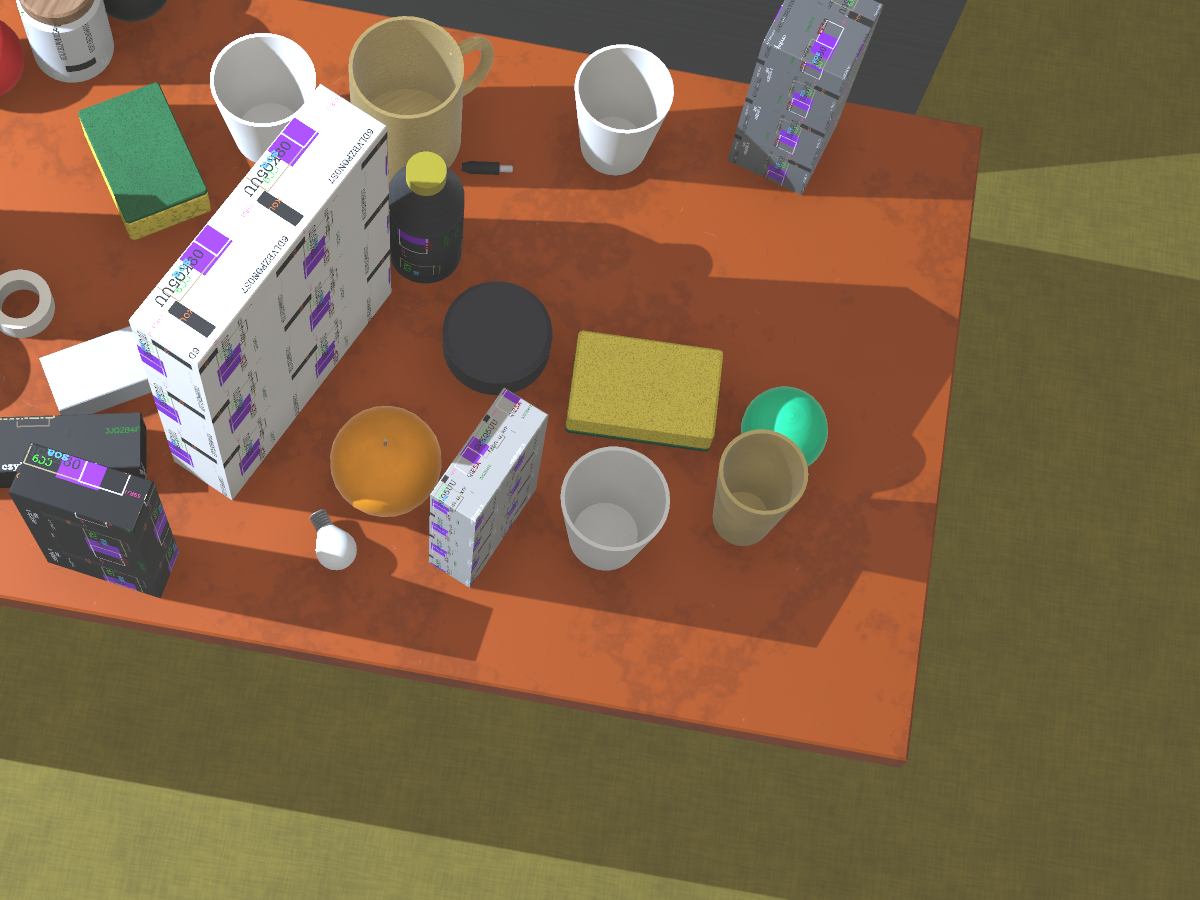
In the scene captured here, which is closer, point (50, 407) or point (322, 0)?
point (50, 407)

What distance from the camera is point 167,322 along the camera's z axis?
4.637 feet

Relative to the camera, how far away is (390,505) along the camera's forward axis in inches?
64.18

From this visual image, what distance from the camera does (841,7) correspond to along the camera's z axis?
64.26 inches

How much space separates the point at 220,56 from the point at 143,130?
90 mm

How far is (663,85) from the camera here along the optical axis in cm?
172.6

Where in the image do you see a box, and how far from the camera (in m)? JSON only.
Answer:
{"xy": [486, 487], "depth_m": 1.516}

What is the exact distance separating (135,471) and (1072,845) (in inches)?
43.51

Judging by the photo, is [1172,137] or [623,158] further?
[1172,137]

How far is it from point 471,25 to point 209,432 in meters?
0.901

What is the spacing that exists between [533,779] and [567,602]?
611 millimetres

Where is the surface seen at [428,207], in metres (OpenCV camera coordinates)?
(-0.128, -0.180, 1.638)

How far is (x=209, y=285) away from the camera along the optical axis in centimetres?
142.4

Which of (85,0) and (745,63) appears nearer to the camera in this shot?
(85,0)

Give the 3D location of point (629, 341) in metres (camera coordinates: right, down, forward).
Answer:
(0.023, -0.084, 1.707)

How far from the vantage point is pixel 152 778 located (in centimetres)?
220.9

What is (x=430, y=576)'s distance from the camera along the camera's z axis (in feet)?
5.476

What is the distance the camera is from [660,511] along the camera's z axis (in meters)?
1.618
